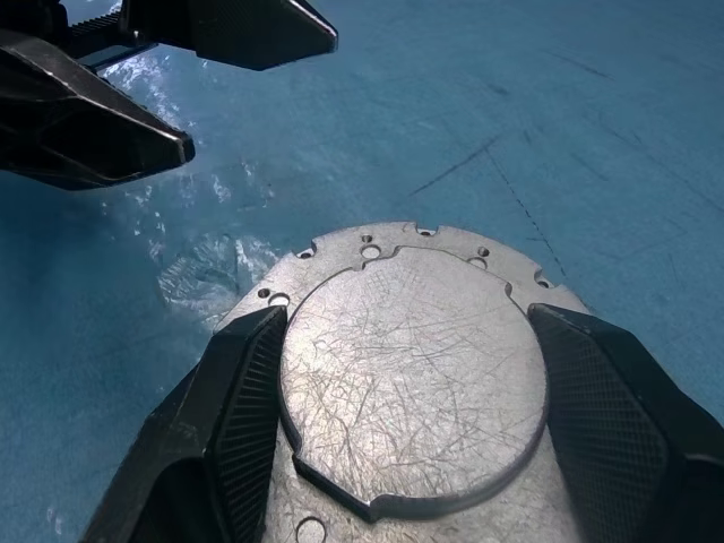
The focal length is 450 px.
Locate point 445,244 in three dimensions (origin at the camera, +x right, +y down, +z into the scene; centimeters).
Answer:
(2.4, -0.8, 12.3)

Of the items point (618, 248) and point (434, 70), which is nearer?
point (618, 248)

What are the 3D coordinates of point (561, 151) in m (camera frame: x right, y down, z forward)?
(0.095, -0.057, 0.207)

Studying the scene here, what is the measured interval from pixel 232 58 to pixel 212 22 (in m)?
0.02

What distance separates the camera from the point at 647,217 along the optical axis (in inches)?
7.23

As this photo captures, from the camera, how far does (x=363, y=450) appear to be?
82mm

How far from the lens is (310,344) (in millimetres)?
99

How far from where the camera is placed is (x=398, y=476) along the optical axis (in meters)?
0.08

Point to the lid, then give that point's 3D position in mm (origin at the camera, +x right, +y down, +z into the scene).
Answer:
(413,375), at (12, 21, 93)

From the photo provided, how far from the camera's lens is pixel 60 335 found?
13.8 cm

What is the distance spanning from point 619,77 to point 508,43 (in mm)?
65

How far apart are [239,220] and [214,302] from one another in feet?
0.12

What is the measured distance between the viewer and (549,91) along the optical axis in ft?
0.78

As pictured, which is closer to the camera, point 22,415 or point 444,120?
point 22,415

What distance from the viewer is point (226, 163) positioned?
0.19 metres

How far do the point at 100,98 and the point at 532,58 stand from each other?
24.4cm

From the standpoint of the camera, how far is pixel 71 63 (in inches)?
3.49

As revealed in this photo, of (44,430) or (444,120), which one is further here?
(444,120)
